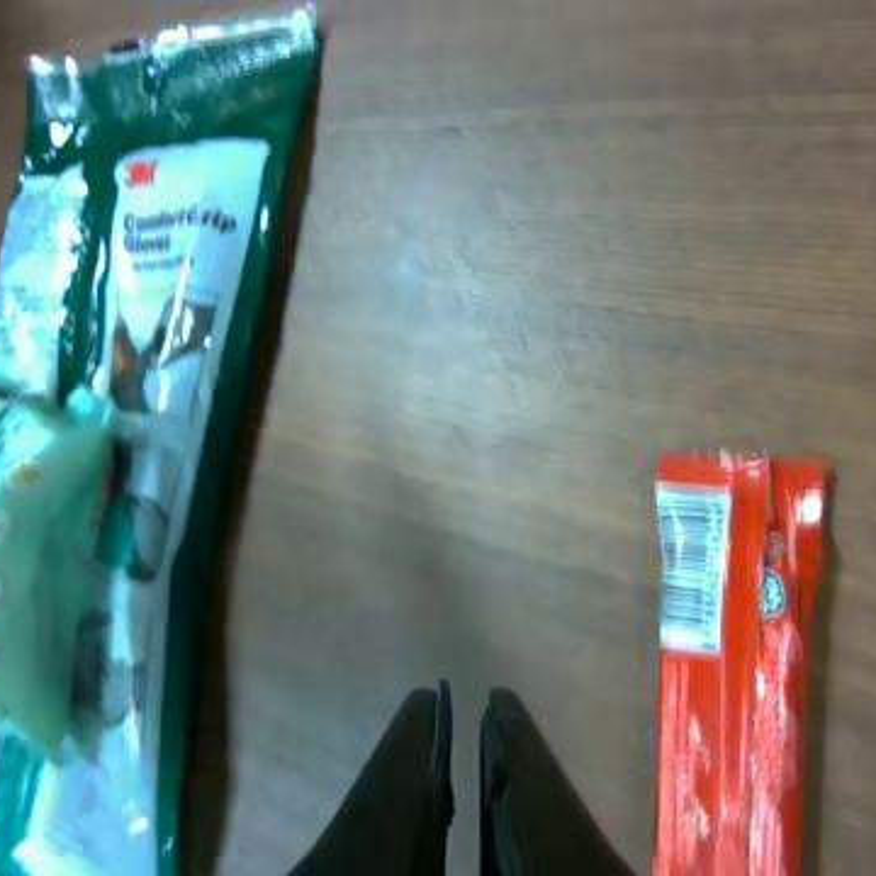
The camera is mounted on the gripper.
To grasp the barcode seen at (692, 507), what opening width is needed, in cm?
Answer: 1.2 cm
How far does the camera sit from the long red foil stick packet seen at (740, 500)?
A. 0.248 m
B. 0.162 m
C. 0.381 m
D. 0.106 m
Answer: B. 0.162 m
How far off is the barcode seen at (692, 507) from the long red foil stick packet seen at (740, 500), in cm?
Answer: 1.0 cm
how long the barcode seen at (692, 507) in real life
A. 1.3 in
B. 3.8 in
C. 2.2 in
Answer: A. 1.3 in
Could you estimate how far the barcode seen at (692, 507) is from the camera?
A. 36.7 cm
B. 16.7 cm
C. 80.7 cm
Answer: B. 16.7 cm
